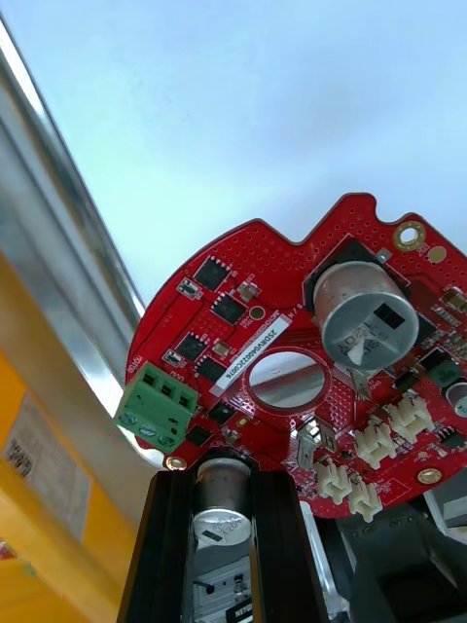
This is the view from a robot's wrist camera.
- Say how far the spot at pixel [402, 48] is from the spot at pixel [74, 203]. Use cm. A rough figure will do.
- Straight line: 13 centimeters.
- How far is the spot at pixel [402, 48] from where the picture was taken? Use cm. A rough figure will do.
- Close to 14 centimeters.
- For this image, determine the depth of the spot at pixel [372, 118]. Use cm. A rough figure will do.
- It's about 15 centimeters away.
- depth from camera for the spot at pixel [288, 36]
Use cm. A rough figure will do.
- The camera is 13 centimeters from the spot at pixel [288, 36].
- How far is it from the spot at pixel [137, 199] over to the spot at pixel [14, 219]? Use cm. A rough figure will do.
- Estimated: 5 centimeters.
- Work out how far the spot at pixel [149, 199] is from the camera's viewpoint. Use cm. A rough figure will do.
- I'd say 15 centimeters.
